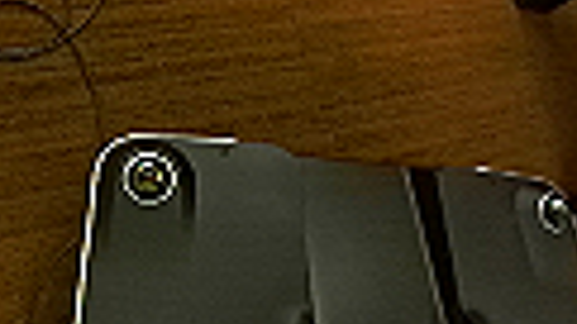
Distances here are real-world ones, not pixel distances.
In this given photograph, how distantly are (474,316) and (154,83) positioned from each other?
56.6 centimetres

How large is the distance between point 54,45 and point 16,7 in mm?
93

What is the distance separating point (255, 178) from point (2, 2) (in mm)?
594

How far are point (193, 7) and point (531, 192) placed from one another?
68.4cm

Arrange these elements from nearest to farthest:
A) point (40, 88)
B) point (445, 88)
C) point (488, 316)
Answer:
point (488, 316) → point (40, 88) → point (445, 88)

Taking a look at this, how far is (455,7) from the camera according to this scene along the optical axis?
1070 mm

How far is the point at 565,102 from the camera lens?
42.59 inches

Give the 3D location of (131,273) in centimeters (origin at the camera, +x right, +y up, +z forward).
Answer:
(-15.5, -11.1, 41.4)

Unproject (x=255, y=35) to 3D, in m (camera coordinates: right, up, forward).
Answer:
(-0.069, 0.256, 0.887)

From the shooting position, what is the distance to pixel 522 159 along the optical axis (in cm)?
92.6

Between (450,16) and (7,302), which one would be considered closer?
(7,302)

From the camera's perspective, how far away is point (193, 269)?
43.3 centimetres

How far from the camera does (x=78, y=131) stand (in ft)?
2.20

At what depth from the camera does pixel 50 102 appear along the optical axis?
732 mm

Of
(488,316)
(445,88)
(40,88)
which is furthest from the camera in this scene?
(445,88)

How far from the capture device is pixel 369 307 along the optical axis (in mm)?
511

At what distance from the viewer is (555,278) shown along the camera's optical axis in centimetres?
58.8

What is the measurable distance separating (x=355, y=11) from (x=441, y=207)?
0.57 m

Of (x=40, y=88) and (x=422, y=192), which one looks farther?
(x=40, y=88)

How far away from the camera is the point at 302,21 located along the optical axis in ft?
3.05

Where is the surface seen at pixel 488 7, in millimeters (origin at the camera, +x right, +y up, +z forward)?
(479, 372, 1082)

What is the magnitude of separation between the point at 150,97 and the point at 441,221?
0.48m
